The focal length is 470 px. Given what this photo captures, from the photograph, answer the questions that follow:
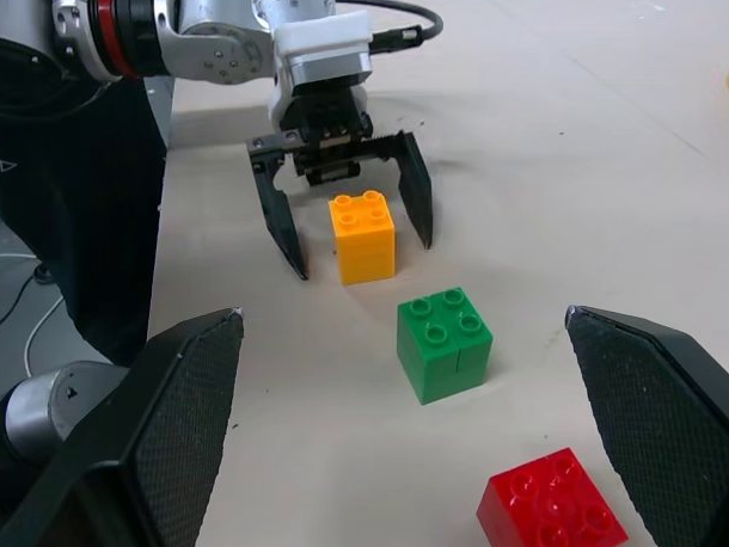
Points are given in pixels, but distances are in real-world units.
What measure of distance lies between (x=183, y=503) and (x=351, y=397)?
15.6 cm

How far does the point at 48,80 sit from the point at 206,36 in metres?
0.105

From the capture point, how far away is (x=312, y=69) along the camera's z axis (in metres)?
0.241

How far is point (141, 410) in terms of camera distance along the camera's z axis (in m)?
0.062

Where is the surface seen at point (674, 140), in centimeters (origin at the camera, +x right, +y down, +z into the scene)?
(23.6, -10.2, 36.0)

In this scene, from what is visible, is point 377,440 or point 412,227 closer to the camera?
point 377,440

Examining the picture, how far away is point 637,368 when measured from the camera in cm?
7.8

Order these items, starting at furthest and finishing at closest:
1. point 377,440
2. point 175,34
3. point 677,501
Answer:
point 175,34 → point 377,440 → point 677,501

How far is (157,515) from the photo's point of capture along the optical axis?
2.41 inches

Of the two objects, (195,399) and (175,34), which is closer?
(195,399)

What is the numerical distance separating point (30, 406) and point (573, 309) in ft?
1.319

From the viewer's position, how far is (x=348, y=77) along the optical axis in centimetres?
24.9

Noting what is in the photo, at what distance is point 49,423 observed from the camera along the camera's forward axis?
34.8 cm

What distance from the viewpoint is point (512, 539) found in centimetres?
15.3

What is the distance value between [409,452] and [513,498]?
0.186 feet

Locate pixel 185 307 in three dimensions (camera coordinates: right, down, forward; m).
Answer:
(-0.097, 0.019, 0.258)

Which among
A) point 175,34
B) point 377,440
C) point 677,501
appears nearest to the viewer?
point 677,501

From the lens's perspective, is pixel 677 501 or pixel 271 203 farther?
pixel 271 203

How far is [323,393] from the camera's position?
22.2 centimetres

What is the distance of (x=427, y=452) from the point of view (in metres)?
0.202

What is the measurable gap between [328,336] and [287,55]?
0.145 m

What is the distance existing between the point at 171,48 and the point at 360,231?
16.6 centimetres

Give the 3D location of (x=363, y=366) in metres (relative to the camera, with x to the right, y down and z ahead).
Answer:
(0.000, 0.045, 0.233)
